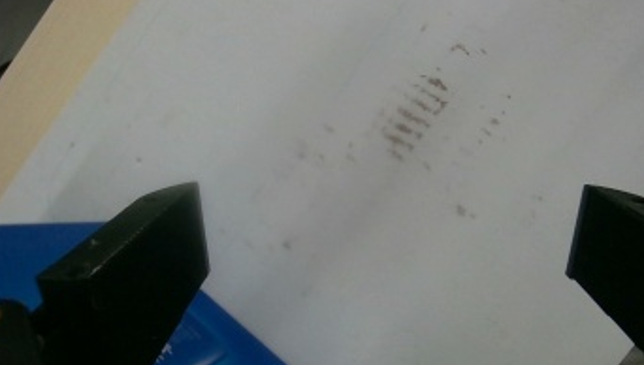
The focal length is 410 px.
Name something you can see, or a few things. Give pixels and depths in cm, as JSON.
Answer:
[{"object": "sheet", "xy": [324, 102], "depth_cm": 34.2}, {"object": "blue box", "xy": [202, 360], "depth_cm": 28.3}]

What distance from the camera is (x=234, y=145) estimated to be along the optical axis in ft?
1.170

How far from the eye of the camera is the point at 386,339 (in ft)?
1.064

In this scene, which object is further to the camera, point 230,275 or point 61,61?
point 61,61

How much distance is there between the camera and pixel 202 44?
0.367m

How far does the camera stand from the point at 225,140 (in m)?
0.359

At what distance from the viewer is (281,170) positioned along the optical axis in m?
0.347

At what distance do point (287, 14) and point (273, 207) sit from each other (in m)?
0.166

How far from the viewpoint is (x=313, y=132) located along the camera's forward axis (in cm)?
34.3

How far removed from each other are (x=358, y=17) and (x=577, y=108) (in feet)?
0.615

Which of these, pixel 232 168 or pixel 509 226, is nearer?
pixel 509 226

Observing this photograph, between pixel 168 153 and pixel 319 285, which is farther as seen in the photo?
pixel 168 153

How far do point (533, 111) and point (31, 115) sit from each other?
0.452 meters

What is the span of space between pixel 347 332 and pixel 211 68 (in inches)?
9.93

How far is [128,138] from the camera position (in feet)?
1.238

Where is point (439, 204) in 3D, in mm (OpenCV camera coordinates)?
(94, 17, 320)

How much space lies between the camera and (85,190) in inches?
15.14

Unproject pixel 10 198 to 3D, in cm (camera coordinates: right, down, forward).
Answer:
(-29.3, 1.5, 40.1)
